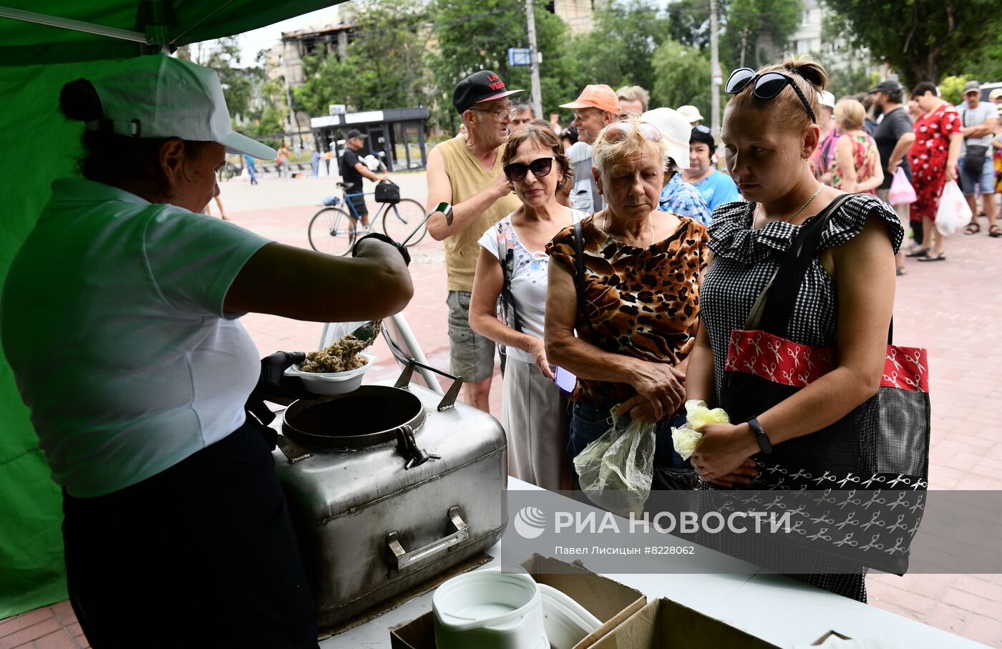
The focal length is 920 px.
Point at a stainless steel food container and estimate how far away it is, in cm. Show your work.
Pixel: (388, 490)
Opposite edges: (305, 566), (481, 411)
Apparent size = √((481 - 305)² + (566 - 411)²) = 235 px
Real size ≈ 37.7 cm
Depth = focal length · real size / apparent size = 920 · 37.7 / 235 = 147.6 cm
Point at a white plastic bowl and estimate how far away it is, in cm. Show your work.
Pixel: (333, 378)
Opposite edges: (287, 376), (375, 363)
Apparent size = √((375 - 287)² + (376 - 363)²) = 89 px
Real size ≈ 16.3 cm
Depth = focal length · real size / apparent size = 920 · 16.3 / 89 = 168.5 cm
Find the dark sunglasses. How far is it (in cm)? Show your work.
Pixel: (766, 86)
Opposite edges: (731, 75), (809, 102)
Apparent size = √((809 - 731)² + (102 - 75)²) = 83 px
Real size ≈ 13.8 cm
Depth = focal length · real size / apparent size = 920 · 13.8 / 83 = 153.0 cm
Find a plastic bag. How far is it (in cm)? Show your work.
Pixel: (618, 466)
Opposite edges: (606, 509), (631, 420)
Apparent size = √((631 - 606)² + (509 - 420)²) = 92 px
Real size ≈ 19.1 cm
Depth = focal length · real size / apparent size = 920 · 19.1 / 92 = 191.0 cm
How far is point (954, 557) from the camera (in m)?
2.60
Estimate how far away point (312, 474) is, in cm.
142.6
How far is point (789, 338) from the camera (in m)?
1.51
